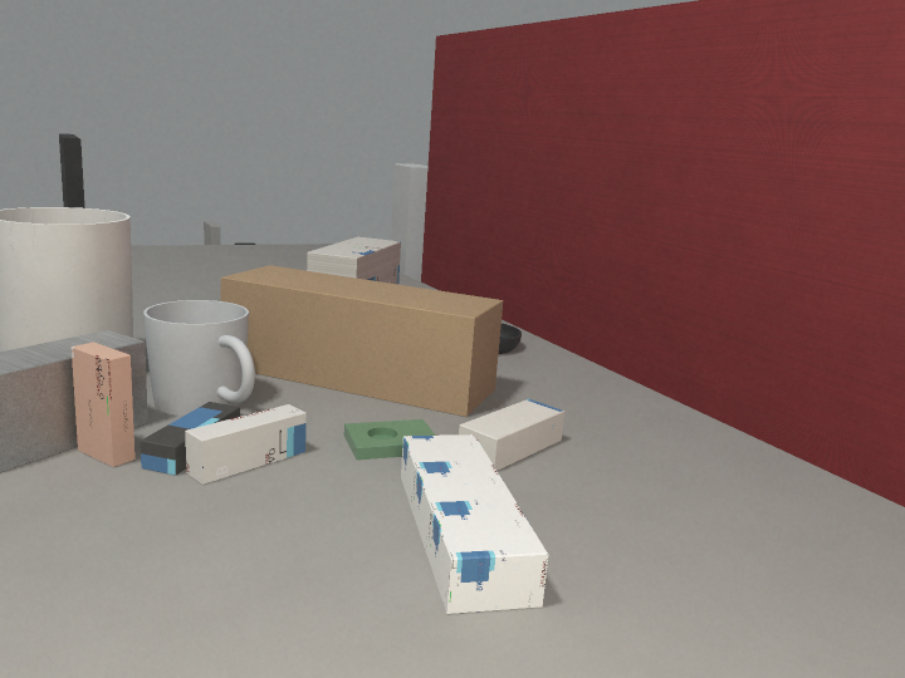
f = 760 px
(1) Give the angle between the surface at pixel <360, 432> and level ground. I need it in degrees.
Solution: 0°
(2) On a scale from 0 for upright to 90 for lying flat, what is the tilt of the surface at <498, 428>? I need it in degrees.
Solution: 90°
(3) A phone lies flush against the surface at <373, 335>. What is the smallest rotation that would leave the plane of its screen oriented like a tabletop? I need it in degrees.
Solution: 90°
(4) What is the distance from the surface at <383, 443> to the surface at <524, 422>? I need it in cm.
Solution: 11.1 cm
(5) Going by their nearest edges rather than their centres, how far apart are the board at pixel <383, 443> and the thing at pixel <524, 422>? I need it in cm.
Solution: 1.3 cm
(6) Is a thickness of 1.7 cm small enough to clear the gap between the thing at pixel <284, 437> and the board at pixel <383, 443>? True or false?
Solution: True
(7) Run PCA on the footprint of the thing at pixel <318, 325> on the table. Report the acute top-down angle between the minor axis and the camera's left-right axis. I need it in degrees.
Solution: 70°
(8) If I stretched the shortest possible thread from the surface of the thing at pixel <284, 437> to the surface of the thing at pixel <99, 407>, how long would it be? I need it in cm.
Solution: 4.5 cm
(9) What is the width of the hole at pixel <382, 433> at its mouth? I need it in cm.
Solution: 2.4 cm
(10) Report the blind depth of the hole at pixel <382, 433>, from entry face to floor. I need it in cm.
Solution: 0.6 cm
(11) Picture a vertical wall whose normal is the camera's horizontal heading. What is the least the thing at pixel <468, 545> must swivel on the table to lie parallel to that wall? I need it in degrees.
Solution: 78°
